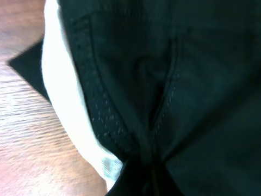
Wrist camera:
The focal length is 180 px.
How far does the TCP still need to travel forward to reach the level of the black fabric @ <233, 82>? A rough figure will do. 6 cm
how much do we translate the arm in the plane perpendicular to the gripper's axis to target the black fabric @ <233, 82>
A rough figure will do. right: 7 cm and up: 2 cm
